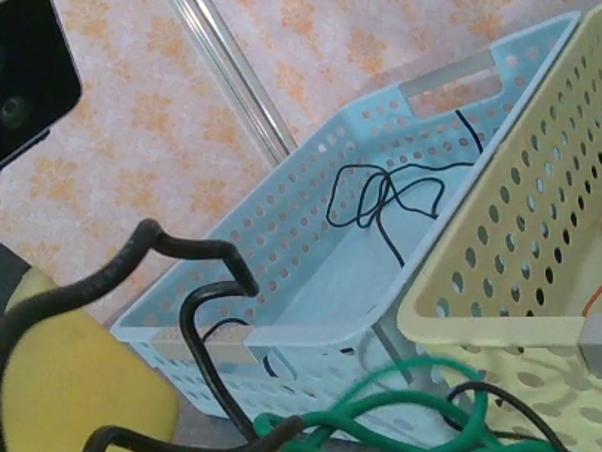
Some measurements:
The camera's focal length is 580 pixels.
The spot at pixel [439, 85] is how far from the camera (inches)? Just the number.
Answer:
17.5
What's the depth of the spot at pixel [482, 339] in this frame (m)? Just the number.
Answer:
0.163
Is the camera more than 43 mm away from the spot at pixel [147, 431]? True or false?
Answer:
true
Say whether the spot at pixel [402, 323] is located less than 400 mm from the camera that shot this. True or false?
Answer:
true
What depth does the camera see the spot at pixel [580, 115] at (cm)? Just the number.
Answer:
32.5
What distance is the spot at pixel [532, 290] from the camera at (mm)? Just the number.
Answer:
255
